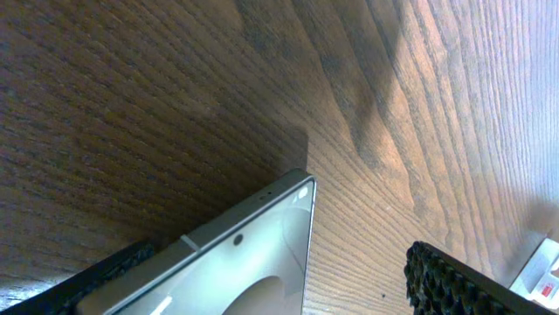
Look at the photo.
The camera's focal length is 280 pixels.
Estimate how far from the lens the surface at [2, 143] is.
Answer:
7 centimeters
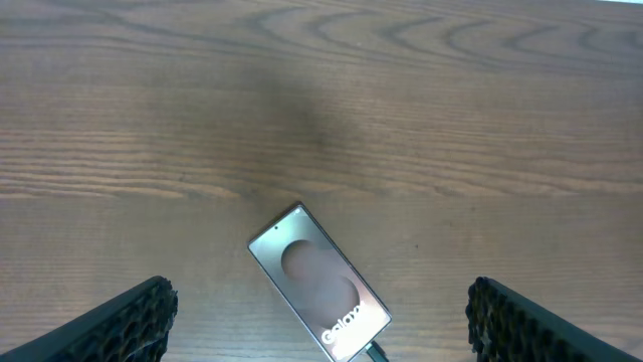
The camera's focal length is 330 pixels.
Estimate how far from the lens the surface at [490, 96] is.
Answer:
47 centimeters
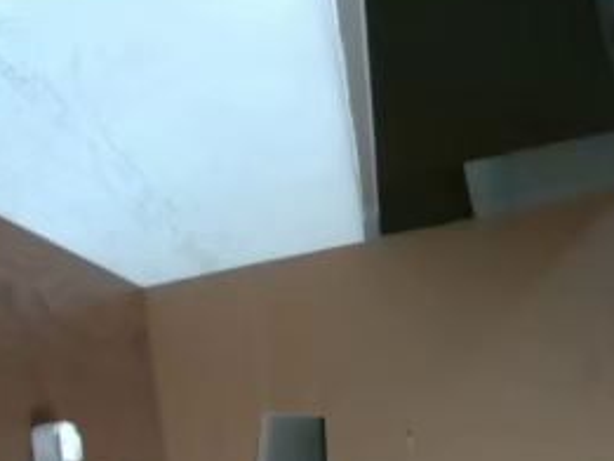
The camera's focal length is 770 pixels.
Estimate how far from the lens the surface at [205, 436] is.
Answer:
113 centimeters
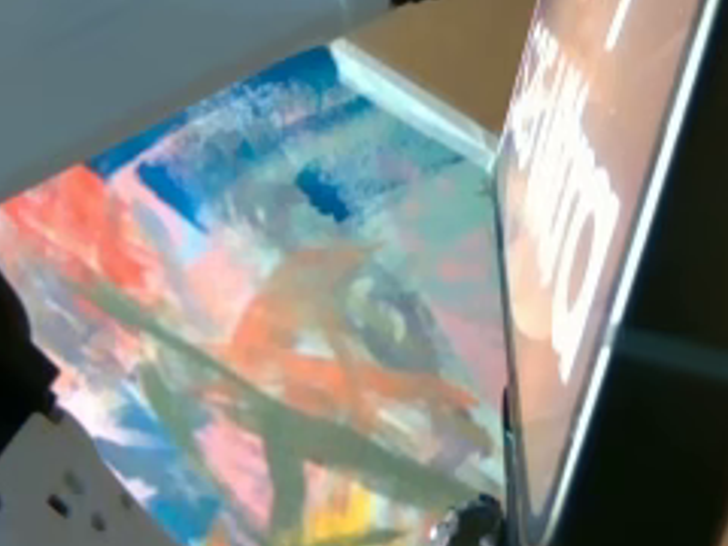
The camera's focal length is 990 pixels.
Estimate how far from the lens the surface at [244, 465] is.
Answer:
124 centimeters
